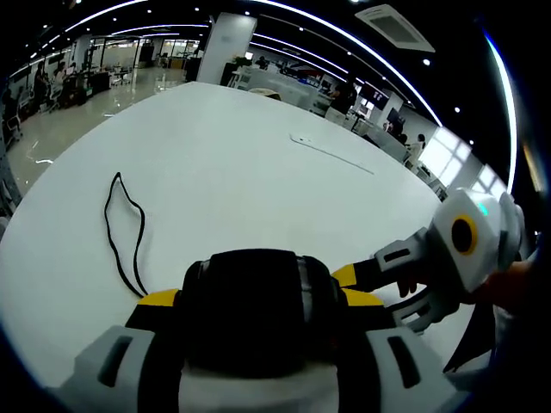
Input: Depth comparison between point (287, 65) and the point at (259, 300): which is farther?
Output: point (287, 65)
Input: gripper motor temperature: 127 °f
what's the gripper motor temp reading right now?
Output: it's reading 127 °f.
Input: Find the depth of point (282, 109).
Output: 711 mm
Input: Could you tell me how far apart the point at (259, 300) and point (287, 65) really are?
Output: 6538 mm
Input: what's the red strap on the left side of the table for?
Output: the strap on the left is black, not red, and the photo doesn't show what it's for.
Input: How far away from the viewer does point (212, 103) sit?
Output: 478 mm
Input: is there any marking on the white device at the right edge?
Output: yes, it has a yellow ring around a dark round center.
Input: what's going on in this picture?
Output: it's a fisheye view of a gripper with a dark object between its fingers over a white table, with another gripper-like device on the right and an office with people in the background.
